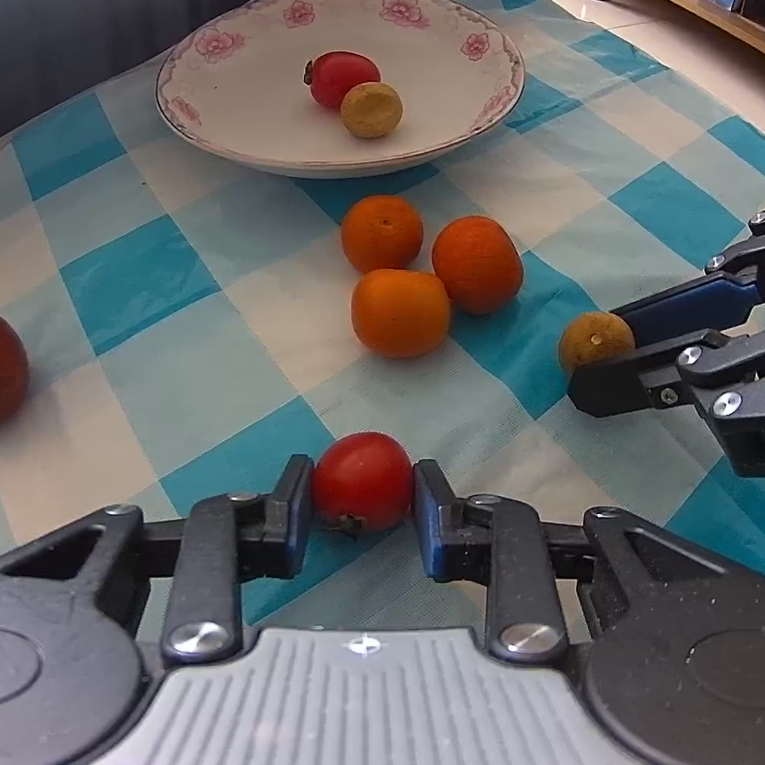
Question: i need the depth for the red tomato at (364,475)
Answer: The depth is 13.7 centimeters.

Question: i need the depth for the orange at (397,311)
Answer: The depth is 17.4 centimeters.

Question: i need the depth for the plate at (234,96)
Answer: The depth is 26.5 centimeters.

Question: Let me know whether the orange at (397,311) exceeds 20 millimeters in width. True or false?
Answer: true

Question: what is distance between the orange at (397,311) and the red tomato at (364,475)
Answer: Straight line: 5.7 centimeters.

